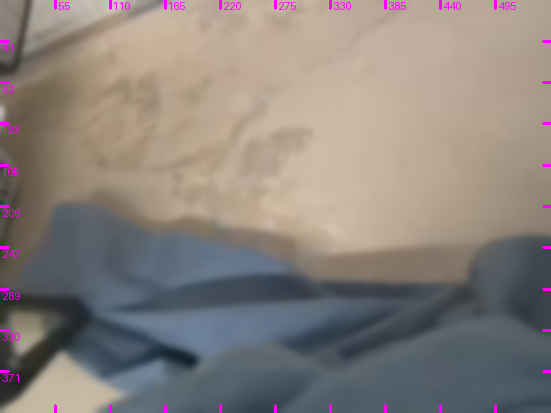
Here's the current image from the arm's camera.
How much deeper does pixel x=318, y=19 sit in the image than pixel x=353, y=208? Roughly 8.5 cm
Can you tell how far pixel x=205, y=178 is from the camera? Roughly 46.4 cm
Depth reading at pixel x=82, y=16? Roughly 65.1 cm
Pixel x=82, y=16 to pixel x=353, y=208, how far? Roughly 43.3 cm
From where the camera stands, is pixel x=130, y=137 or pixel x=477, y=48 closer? Pixel x=477, y=48
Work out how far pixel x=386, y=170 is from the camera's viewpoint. Roughly 39.3 cm
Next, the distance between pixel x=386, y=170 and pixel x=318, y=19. Roughly 15.0 cm
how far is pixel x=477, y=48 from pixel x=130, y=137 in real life Roughly 29.9 cm
